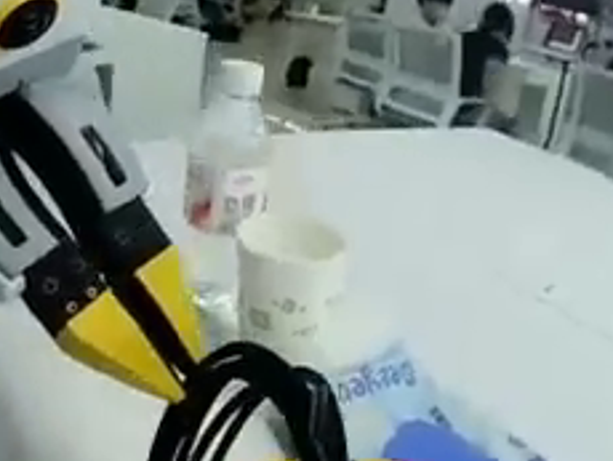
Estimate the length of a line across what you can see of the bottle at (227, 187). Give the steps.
Physical size: about 5.4 cm
Opposite edges: (186, 184), (266, 191)
Apparent size = sqrt((266 - 186)^2 + (191 - 184)^2) = 80 px
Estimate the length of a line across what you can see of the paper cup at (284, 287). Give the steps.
Physical size: about 6.3 cm
Opposite edges: (238, 287), (342, 287)
Apparent size = 342 - 238 = 104 px
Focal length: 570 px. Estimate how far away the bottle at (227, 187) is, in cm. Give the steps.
Distance from the camera = focal length * physical size / apparent size = 570 * 5.4 / 80 = 38.5 cm
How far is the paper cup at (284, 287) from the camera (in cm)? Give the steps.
Distance from the camera = focal length * physical size / apparent size = 570 * 6.3 / 104 = 34.5 cm
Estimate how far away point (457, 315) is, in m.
0.46
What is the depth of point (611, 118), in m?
2.36
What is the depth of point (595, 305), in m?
0.50
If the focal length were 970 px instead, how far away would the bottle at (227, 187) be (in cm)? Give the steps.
Distance from the camera = focal length * physical size / apparent size = 970 * 5.4 / 80 = 65.5 cm
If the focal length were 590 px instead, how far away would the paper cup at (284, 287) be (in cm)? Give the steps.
Distance from the camera = focal length * physical size / apparent size = 590 * 6.3 / 104 = 35.7 cm
